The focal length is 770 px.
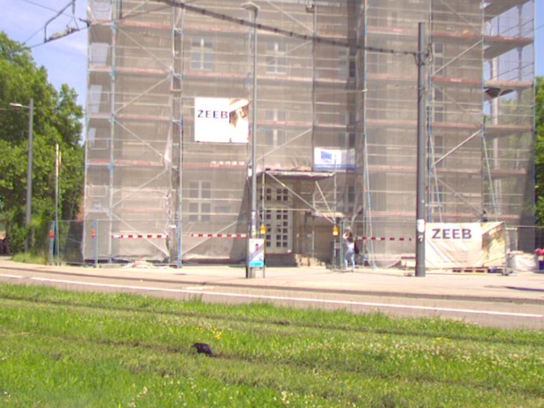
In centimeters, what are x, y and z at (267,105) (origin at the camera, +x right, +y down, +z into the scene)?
(-24, -435, 3494)

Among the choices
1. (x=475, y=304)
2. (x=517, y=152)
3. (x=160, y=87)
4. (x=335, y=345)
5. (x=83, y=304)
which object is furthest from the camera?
(x=517, y=152)

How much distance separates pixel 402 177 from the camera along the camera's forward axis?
3634 centimetres

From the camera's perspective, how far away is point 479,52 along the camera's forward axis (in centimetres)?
3769

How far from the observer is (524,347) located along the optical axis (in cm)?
1077

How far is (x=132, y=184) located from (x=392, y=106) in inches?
497

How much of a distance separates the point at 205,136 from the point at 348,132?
666 centimetres

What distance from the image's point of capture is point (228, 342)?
1024 centimetres

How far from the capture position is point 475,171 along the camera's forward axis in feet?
123

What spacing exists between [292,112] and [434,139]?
6.88m

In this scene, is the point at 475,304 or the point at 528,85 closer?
the point at 475,304

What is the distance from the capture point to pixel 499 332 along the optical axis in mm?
12079

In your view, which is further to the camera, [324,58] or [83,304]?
[324,58]

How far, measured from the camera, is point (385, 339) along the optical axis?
36.9 feet

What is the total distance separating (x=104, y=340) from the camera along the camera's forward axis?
10330 mm

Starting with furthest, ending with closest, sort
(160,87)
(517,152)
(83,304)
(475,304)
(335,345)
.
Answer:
(517,152) → (160,87) → (475,304) → (83,304) → (335,345)

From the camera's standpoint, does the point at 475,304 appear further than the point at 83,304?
Yes

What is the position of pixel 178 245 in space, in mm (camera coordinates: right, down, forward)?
(-4126, 1772, 33543)

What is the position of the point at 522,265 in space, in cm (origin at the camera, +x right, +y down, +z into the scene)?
(1081, 262, 3433)

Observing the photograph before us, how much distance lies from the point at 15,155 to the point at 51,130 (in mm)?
5824

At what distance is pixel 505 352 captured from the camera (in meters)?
9.90

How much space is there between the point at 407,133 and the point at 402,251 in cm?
536

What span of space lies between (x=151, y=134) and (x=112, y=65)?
3.61m
